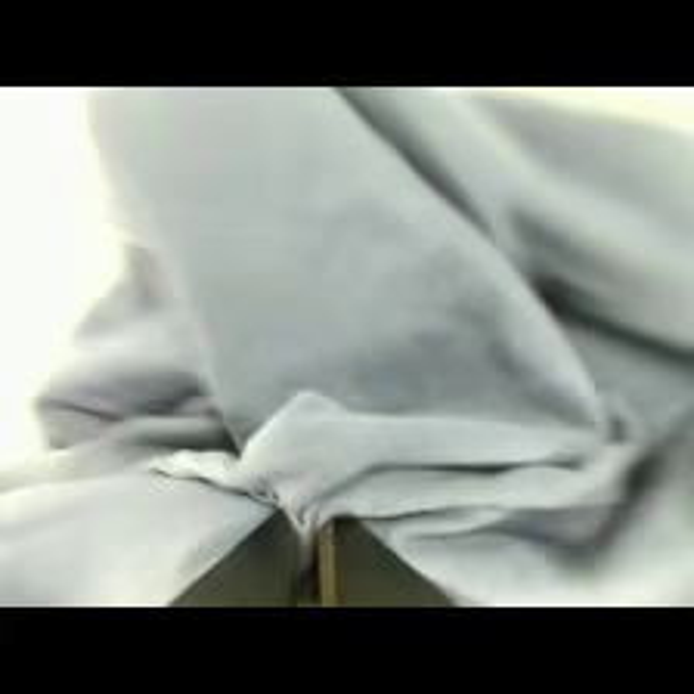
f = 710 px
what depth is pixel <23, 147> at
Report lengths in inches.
9.7 in
